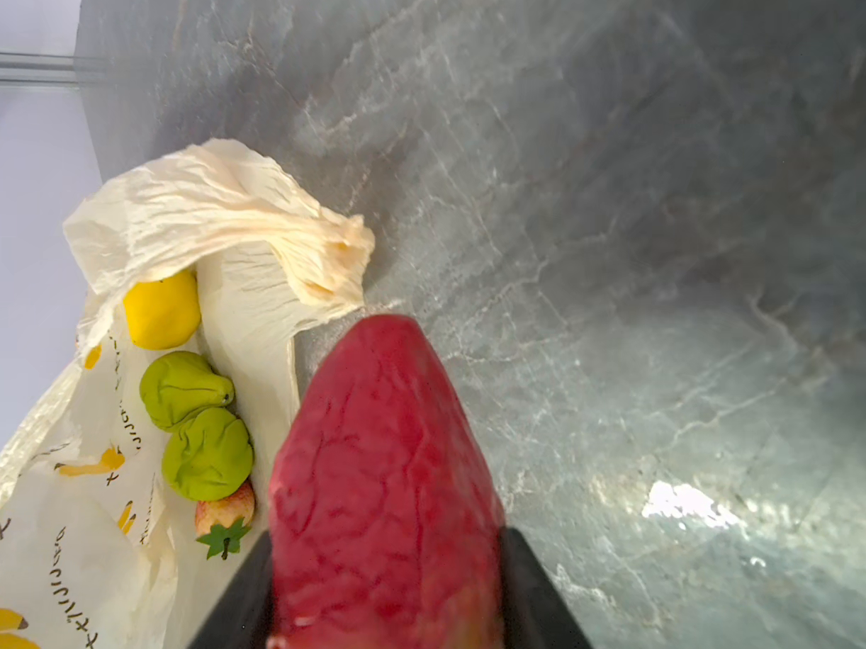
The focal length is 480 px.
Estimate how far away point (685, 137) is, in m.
0.12
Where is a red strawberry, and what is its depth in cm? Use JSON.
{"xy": [387, 510], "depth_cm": 7.8}
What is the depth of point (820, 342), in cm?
10.3
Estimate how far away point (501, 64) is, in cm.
14.9
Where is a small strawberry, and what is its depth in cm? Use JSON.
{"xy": [221, 516], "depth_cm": 39.0}
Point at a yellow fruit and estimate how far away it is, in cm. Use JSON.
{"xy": [160, 307], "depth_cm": 41.1}
